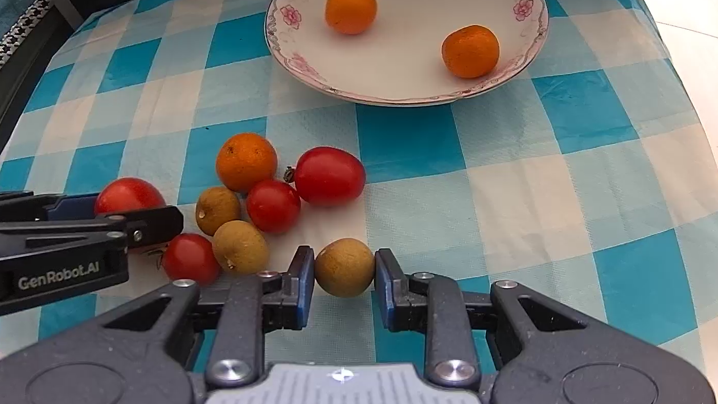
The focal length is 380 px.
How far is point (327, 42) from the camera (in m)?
0.248
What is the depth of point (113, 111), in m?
0.266
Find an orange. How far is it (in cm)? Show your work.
Location: (246, 162)
Edges: (218, 176), (273, 147)
Span in the image = √((273 - 218)² + (176 - 147)²) = 62 px
Physical span ≈ 3.3 cm
Distance from the camera = focal length × physical span / span in the image = 380 × 3.3 / 62 = 20.2 cm
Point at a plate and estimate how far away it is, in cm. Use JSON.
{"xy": [531, 17], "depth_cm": 20.3}
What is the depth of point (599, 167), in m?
0.174
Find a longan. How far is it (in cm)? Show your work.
Location: (344, 267)
Edges: (344, 238), (344, 298)
Span in the image = 298 - 238 = 60 px
Physical span ≈ 2.2 cm
Distance from the camera = focal length × physical span / span in the image = 380 × 2.2 / 60 = 13.9 cm
